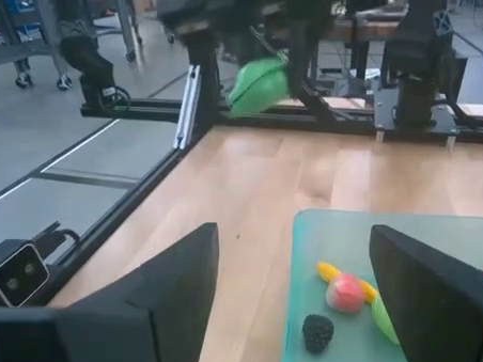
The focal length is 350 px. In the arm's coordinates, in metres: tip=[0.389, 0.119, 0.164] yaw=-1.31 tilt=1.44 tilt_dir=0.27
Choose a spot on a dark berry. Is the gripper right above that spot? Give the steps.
Dark berry: pixel (317, 326)
Where the gripper would land: below the image
Offset right in the image ~ 0.029 m
Offset up in the image ~ 0.092 m
Image right, in the arm's axes = (cos(yaw), sin(yaw)) = (cos(-1.31), sin(-1.31)) = (0.258, -0.966)
Image up, in the arm's axes = (-sin(yaw), cos(yaw)) = (0.966, 0.258)
Move = offset right * image right + offset up * image up = 0.029 * (0.258, -0.966) + 0.092 * (0.966, 0.258) = (0.096, -0.004) m
Goal = tip + move = (0.389, 0.119) + (0.096, -0.004) = (0.485, 0.115) m
Length of the move = sqrt(0.096**2 + (-0.004)**2) = 0.096 m
Lined up (within 0.02 m)? 0.096 >= 0.02, so no
